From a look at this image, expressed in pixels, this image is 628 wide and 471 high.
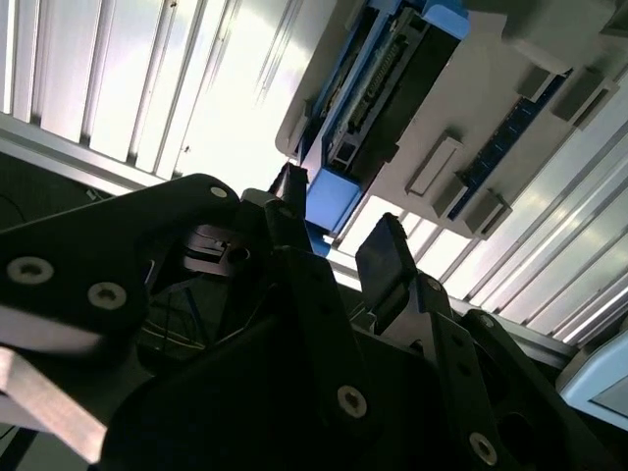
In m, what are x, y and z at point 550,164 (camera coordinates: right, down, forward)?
(0.205, -0.059, 0.331)

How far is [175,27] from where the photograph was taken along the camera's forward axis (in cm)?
28.0

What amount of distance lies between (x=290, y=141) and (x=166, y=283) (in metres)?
0.224

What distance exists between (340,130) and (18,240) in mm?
124

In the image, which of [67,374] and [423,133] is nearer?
[67,374]

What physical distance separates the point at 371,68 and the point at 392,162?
169 millimetres

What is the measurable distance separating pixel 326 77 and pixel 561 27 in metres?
0.167

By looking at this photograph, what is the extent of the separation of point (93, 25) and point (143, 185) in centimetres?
13.0

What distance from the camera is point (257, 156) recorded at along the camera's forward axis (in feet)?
1.091

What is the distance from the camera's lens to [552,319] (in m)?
0.429

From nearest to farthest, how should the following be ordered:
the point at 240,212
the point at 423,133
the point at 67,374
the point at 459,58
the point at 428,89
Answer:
1. the point at 67,374
2. the point at 240,212
3. the point at 428,89
4. the point at 459,58
5. the point at 423,133

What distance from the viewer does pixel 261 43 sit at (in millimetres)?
285

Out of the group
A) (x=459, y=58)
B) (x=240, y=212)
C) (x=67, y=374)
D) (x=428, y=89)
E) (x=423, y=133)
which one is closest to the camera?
(x=67, y=374)

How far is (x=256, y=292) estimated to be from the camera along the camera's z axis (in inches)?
4.08

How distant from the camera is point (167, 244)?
0.093 m

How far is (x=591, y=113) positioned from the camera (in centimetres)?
27.7

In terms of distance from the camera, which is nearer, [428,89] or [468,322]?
[468,322]

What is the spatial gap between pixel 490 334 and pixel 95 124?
13.07 inches

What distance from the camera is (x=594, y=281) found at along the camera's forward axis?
1.313 feet

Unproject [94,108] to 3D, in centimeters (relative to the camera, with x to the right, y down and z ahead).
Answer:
(-17.7, -10.1, 31.2)

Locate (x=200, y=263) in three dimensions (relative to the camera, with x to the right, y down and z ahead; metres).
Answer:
(-0.031, 0.008, 0.106)

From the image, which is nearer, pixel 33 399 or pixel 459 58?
pixel 33 399

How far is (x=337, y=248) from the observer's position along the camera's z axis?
1.259 ft
